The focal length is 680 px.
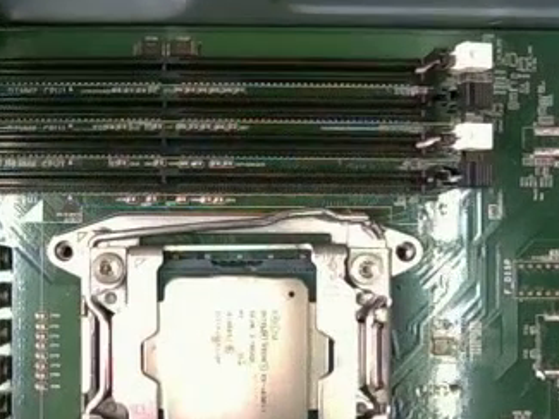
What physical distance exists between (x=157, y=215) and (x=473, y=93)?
0.087 meters

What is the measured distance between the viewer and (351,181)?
19.2 cm

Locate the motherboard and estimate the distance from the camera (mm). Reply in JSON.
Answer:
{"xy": [532, 265], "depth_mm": 200}

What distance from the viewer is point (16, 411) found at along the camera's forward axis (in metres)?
0.176

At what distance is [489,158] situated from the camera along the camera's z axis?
18.3cm

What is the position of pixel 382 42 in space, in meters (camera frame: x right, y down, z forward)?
(0.028, -0.046, 0.197)

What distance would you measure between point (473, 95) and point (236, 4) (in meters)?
0.065

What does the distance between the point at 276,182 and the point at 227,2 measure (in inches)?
1.93

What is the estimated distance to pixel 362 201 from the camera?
7.65 inches

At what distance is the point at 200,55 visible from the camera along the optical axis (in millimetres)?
190

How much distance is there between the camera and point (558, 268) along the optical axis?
0.201m

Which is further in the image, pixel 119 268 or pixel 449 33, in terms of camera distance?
pixel 449 33

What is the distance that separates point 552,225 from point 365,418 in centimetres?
7.5

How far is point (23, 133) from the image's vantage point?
181 mm

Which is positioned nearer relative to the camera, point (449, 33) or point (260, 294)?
point (260, 294)

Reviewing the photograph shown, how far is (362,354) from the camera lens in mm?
184

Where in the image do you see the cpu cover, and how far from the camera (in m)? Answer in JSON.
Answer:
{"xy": [239, 242], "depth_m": 0.187}

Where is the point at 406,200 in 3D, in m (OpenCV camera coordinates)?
(0.035, -0.002, 0.196)

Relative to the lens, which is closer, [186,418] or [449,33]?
[186,418]
